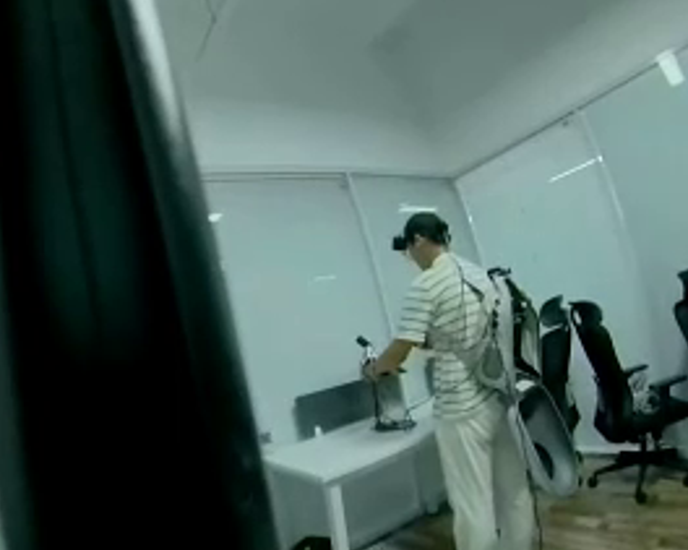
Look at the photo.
1. Of the spot at pixel <480, 264> and the spot at pixel <381, 225>, which is a longer way from the camera? Answer in a sentence.
I'd go with the spot at pixel <480, 264>.
2. Depth reading at the striped shirt? Tell me briefly.
Looks like 1.74 meters.
